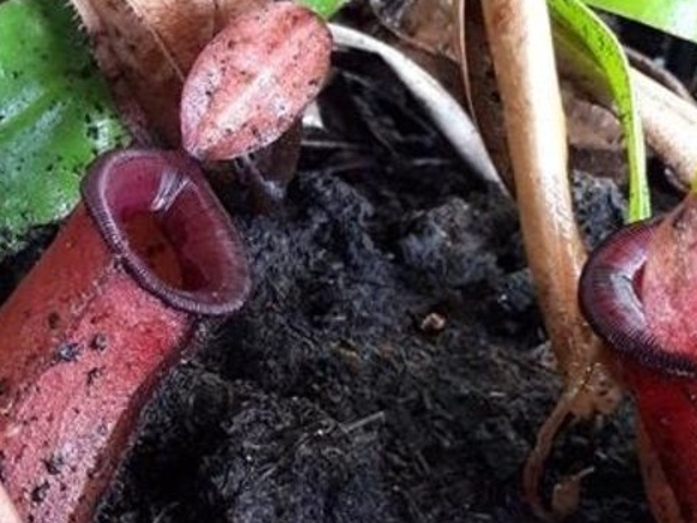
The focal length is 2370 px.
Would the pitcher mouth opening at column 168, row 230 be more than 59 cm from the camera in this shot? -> no
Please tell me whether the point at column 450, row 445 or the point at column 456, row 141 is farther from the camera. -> the point at column 456, row 141
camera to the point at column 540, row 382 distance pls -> 45.1 cm
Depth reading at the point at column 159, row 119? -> 44.7 cm
